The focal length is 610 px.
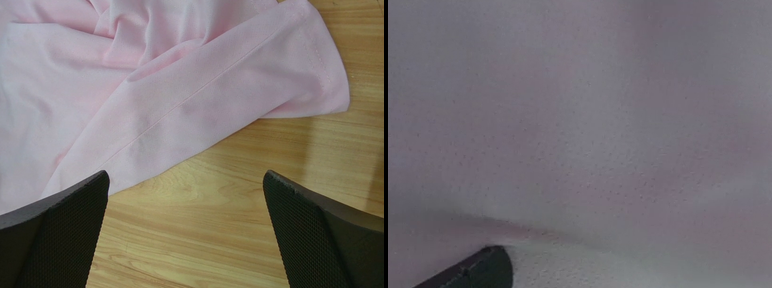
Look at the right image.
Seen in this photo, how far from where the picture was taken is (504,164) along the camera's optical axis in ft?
0.469

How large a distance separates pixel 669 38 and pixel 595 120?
0.025m

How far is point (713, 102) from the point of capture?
142 millimetres

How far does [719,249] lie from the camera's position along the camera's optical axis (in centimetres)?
15.7

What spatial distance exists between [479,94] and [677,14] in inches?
1.82

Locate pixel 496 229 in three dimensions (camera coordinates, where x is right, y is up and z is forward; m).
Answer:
(-0.019, -0.021, 0.151)

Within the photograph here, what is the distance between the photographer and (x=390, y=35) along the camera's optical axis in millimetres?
132

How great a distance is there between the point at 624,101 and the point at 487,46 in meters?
0.031

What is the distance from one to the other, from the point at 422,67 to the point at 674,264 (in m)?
0.077

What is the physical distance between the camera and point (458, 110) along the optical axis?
0.139 m

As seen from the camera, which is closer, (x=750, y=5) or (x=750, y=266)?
(x=750, y=5)

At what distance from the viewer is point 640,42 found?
136 millimetres

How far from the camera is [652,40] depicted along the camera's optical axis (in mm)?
135

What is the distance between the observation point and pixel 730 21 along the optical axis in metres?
0.135

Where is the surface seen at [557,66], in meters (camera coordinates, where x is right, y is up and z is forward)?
(-0.004, 0.017, 0.136)

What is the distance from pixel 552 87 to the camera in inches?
5.44

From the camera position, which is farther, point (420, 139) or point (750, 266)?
point (750, 266)

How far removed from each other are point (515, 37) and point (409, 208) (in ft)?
0.153

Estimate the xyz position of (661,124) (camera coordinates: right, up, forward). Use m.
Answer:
(0.019, 0.004, 0.143)

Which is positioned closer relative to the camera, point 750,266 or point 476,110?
point 476,110
